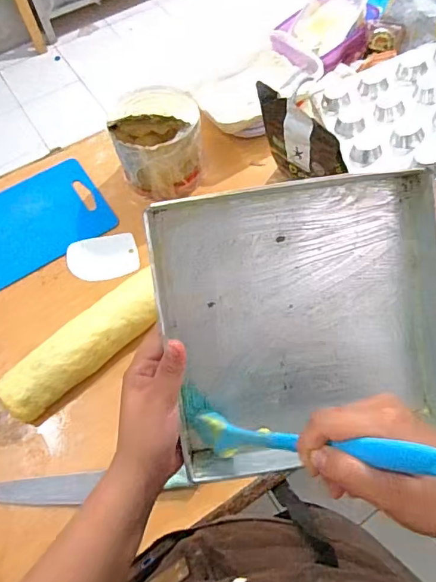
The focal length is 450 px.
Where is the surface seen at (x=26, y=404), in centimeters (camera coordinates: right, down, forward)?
(-26.4, 15.5, 64.8)

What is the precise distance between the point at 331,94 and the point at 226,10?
76.17 inches

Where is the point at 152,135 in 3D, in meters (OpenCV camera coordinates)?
(-0.116, -0.281, 0.801)

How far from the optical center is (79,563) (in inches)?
13.52

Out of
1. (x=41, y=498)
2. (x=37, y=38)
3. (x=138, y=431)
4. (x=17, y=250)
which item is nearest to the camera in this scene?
(x=138, y=431)

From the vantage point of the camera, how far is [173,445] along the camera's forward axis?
0.37 meters

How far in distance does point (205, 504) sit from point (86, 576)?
0.29 metres

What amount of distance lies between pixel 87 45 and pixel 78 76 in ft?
0.57

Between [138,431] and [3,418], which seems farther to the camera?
[3,418]

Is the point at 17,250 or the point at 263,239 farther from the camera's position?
the point at 17,250

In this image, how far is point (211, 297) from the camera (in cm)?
39.8

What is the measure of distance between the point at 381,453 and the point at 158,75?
252.5 cm

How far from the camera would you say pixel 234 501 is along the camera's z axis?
608 millimetres

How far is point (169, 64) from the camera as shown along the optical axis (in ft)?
7.97

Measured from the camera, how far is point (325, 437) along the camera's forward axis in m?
0.29

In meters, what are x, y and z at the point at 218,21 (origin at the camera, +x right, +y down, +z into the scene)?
(0.005, -1.487, 2.408)

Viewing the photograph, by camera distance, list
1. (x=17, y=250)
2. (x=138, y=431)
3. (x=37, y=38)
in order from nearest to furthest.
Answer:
1. (x=138, y=431)
2. (x=17, y=250)
3. (x=37, y=38)

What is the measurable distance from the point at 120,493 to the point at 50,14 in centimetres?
228.1

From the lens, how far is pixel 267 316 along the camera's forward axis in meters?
0.40

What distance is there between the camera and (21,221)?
82.7 centimetres

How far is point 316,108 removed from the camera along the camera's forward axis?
86.6cm

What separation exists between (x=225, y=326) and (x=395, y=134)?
55.8 cm

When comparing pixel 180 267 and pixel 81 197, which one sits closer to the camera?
pixel 180 267
